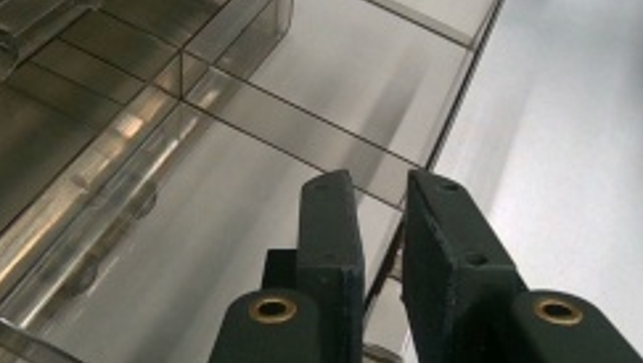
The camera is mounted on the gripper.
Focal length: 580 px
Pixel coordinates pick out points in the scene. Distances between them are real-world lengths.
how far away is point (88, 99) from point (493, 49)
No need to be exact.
17 centimeters
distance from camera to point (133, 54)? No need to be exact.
21 centimeters
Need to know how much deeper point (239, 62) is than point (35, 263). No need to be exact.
5 centimeters
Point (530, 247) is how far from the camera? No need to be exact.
19 centimeters
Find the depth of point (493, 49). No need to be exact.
25 centimeters
